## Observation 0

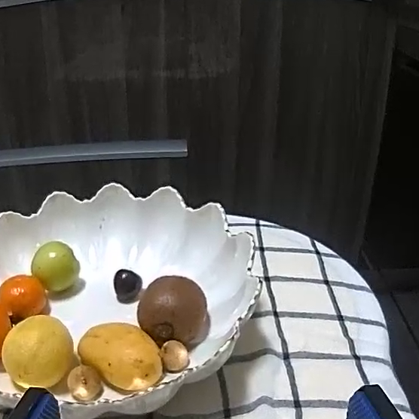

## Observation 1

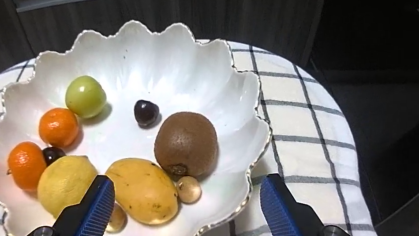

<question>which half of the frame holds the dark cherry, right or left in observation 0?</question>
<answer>left</answer>
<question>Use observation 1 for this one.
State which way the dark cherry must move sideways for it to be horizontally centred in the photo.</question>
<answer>right</answer>
